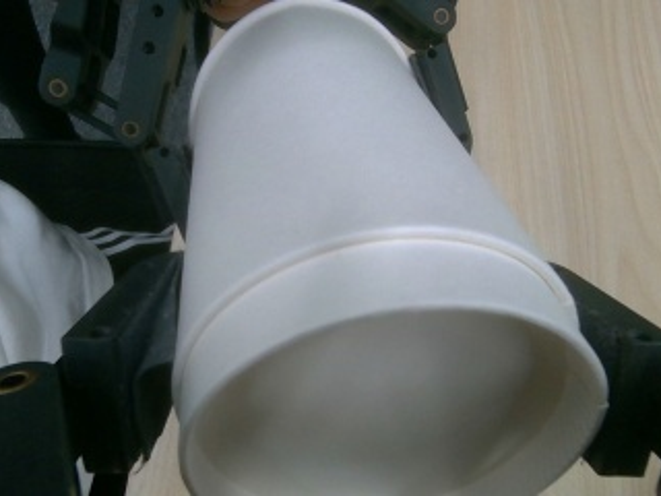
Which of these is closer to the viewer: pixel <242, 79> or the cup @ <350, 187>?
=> the cup @ <350, 187>
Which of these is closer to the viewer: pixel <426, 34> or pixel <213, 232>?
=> pixel <213, 232>
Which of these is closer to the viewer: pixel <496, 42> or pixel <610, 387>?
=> pixel <610, 387>
